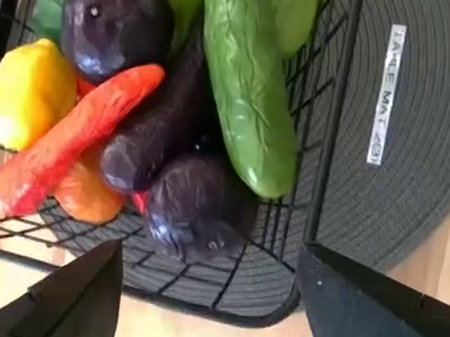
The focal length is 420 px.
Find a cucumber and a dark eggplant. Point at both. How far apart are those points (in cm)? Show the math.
Cucumber: at (239, 19), depth: about 20.1 cm
Dark eggplant: at (117, 14), depth: about 21.5 cm
Difference across the image: about 6.2 cm
Depth difference = 21.5 - 20.1 = 1.4 cm
Distance = sqrt(difference across the image^2 + depth difference^2) = sqrt(6.2^2 + 1.4^2) = 6.4 cm
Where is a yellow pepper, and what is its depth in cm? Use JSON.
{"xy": [28, 94], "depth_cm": 24.8}
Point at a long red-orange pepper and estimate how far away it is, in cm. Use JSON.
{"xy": [28, 174], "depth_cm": 24.9}
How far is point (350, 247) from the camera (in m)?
0.281
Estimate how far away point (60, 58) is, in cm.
26.2
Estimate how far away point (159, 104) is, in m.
0.228
